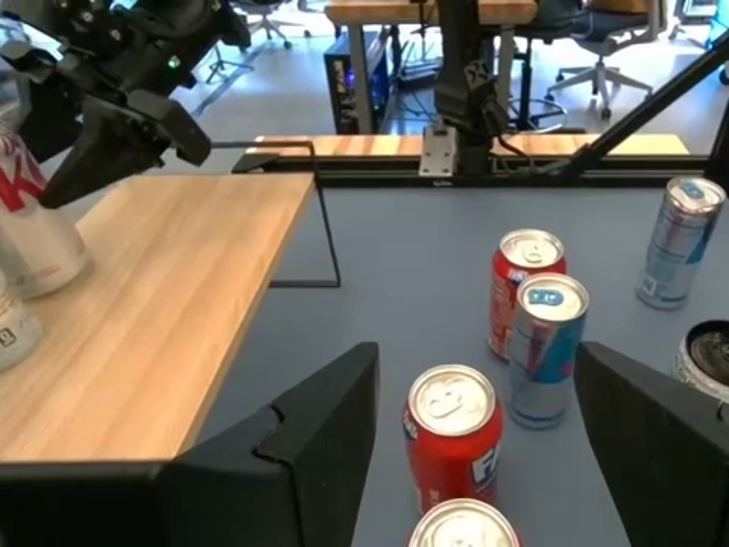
- How far is the blue-and-silver can near (553, 295) displaced sideways from the gripper fingers? (Unit: millimeters)
- Right by 80 mm
- Measured only along the gripper's pointing direction, how far away from the fingertips is the red-and-white can near (529, 252)? (Unit: millimeters)
- About 313 mm
- From the fingertips, how far forward (along the gripper axis) is the red can near (451, 411)? (Unit: millimeters)
- About 164 mm
- Tell me whether the red can near (451, 411) is above or below the gripper axis in the wrist view, and how far. (Unit: millimeters)
- Down by 128 mm
- Looking at the image, does the red-and-white can near (529, 252) sit to the right of the end effector?
- Yes
- Measured only along the gripper's pointing direction, how far away from the fingertips is the blue-and-silver can near (553, 295)? (Unit: millimeters)
- About 244 mm
